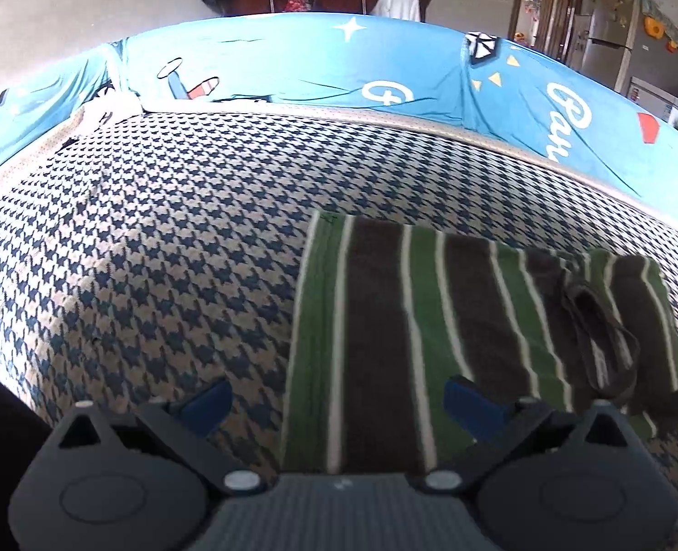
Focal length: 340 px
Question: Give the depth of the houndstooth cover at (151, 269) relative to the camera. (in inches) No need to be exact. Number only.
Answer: 9

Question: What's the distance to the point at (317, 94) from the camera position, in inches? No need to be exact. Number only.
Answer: 19

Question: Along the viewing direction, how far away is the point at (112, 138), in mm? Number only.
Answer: 426

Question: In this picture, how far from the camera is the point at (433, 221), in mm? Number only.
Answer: 300

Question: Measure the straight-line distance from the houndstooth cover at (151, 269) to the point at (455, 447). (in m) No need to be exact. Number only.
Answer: 0.24

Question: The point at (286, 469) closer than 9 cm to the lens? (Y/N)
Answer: N

